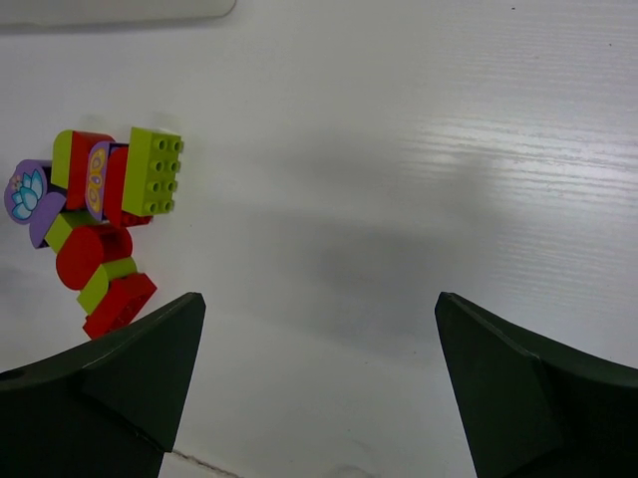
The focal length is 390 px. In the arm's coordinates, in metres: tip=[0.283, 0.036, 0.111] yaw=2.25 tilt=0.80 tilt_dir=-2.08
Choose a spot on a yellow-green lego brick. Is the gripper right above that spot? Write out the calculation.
Yellow-green lego brick: pixel (154, 149)
Spot straight below the gripper: (386, 253)
Error right in the image ≈ -0.165 m
Error up in the image ≈ 0.073 m
Image right, in the arm's axes = (cos(yaw), sin(yaw)) = (cos(2.25), sin(2.25)) = (-0.628, 0.778)
Image up, in the arm's axes = (-sin(yaw), cos(yaw)) = (-0.778, -0.628)
Move = error right * image right + error up * image up = -0.165 * (-0.628, 0.778) + 0.073 * (-0.778, -0.628) = (0.047, -0.174) m
New position = tip + move = (0.283, 0.036) + (0.047, -0.174) = (0.330, -0.138) m
Length of the move = sqrt(0.047^2 + (-0.174)^2) = 0.180 m
Lined up (within 0.02 m)? 0.180 >= 0.02, so no
